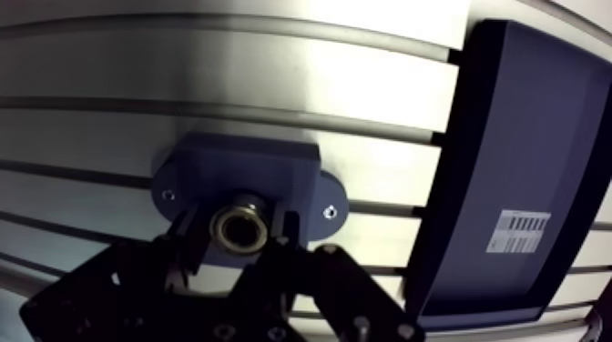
Query: Compute the depth of pixel (80, 226) in camera coordinates. I need it in centimeters.
Result: 21.9 cm.
Query: Compute the depth of pixel (246, 195) in camera coordinates. I need it in centimeters.
Result: 17.9 cm.
Query: Compute the depth of the white barcode label located at (518, 231) in camera coordinates. I need it in centimeters.
Result: 21.8 cm.
Query: Compute the depth of the dark tray located at (509, 136) in camera coordinates. I need it in centimeters.
Result: 18.8 cm.
Query: Compute the depth of pixel (51, 189) in camera coordinates. I need it in centimeters.
Result: 20.6 cm.
Query: Compute the depth of pixel (102, 216) in camera coordinates. I need it in centimeters.
Result: 21.6 cm.
Query: What's the z-distance of pixel (405, 52) from the camera in centimeters?
Result: 18.0 cm.
Query: Find out if pixel (311, 86) is farther than 9 cm from the camera
Result: Yep.
